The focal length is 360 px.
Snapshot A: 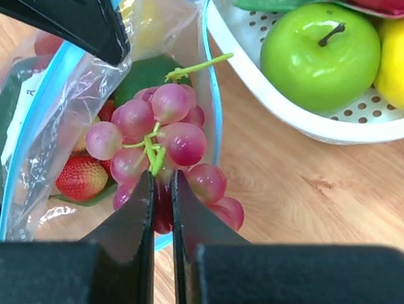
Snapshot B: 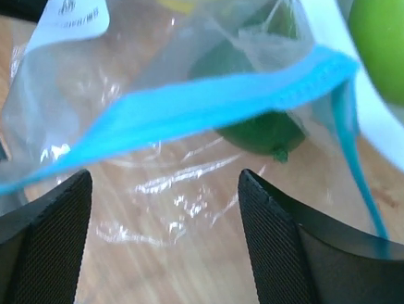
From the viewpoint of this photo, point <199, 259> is 23cm away.
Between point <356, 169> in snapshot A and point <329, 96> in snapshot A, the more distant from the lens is point <356, 169> in snapshot A.
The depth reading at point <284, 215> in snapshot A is 29cm.
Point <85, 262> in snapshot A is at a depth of 3cm.
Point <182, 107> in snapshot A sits 15cm from the camera.
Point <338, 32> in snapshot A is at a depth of 23cm.
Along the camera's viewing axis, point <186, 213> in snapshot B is 23cm out.
